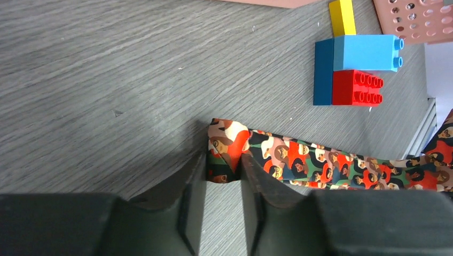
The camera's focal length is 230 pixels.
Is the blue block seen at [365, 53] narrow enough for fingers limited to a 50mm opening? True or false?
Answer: true
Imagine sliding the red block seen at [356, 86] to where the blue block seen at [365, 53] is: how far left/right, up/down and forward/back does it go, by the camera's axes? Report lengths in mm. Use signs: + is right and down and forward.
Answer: +9, -31, +0
